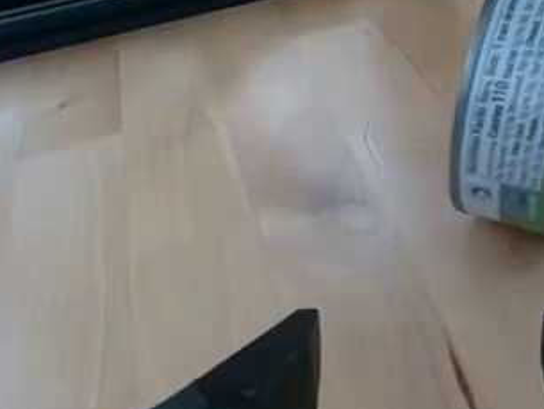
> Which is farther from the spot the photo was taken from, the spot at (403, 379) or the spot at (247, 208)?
spot at (247, 208)
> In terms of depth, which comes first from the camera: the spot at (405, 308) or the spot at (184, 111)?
spot at (405, 308)
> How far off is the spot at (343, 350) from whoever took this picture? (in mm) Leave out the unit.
174
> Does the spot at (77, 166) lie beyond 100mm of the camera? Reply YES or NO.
YES.
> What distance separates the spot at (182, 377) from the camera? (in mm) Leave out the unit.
183
